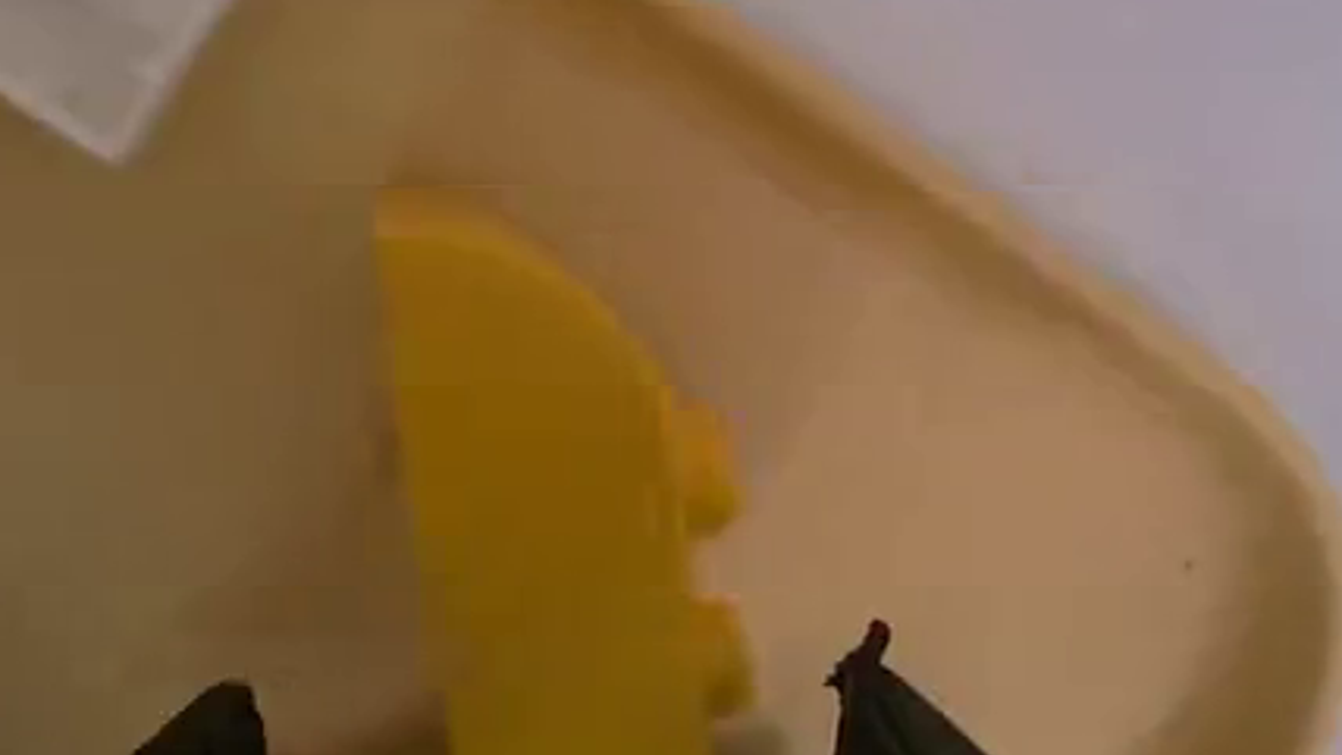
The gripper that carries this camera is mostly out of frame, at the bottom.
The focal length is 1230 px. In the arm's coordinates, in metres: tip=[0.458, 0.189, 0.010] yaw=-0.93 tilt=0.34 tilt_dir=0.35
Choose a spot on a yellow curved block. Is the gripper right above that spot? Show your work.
Yellow curved block: pixel (553, 471)
Spot straight below the gripper: (553, 740)
Error right in the picture ≈ 0.000 m
Error up in the picture ≈ 0.023 m
Picture right, in the arm's axes = (cos(yaw), sin(yaw)) = (cos(-0.93), sin(-0.93)) = (0.598, -0.802)
Picture up, in the arm's axes = (-sin(yaw), cos(yaw)) = (0.802, 0.598)
Move = error right × picture right + error up × picture up = 0.000 × (0.598, -0.802) + 0.023 × (0.802, 0.598) = (0.018, 0.014) m
New position = tip + move = (0.458, 0.189) + (0.018, 0.014) = (0.476, 0.203) m
Distance to move = √(0.018² + 0.014²) = 0.023 m
Lined up (within 0.02 m)? 0.023 ≥ 0.02, so no
